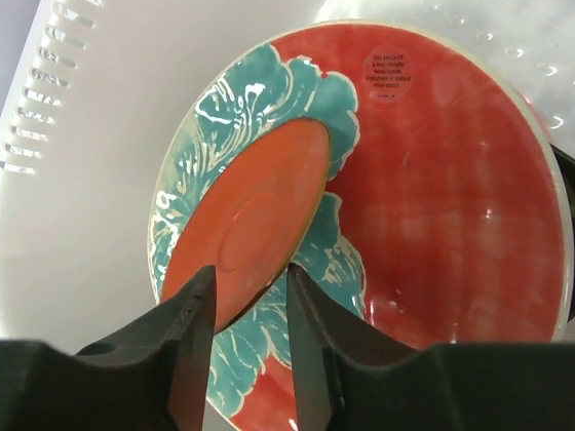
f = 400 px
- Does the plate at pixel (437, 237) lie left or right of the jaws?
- right
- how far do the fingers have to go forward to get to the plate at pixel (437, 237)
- approx. 2.6 centimeters
